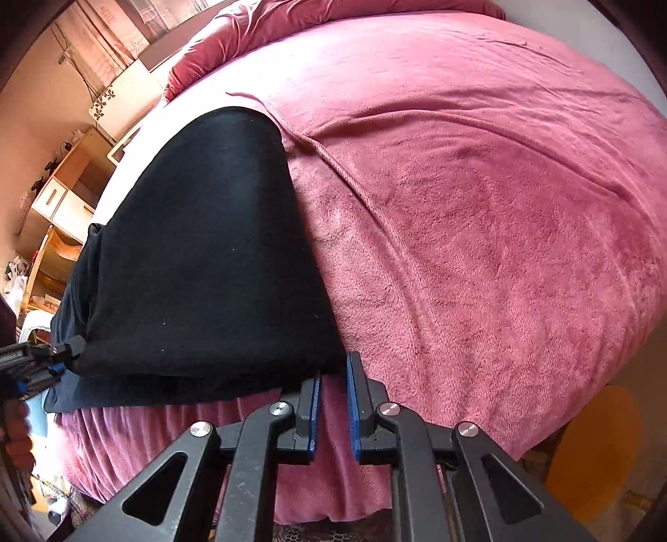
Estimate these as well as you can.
> What is the distance between the camera and the pink fleece bedspread @ (x=479, y=229)? In centimeters, please.
11.1
> Could you check if the spot at (x=146, y=194) is closer to the camera than 6 cm? Write 1 for yes and 0 for no.
0
> Is a pink fleece blanket in the frame? Write 1 for yes and 0 for no.
1
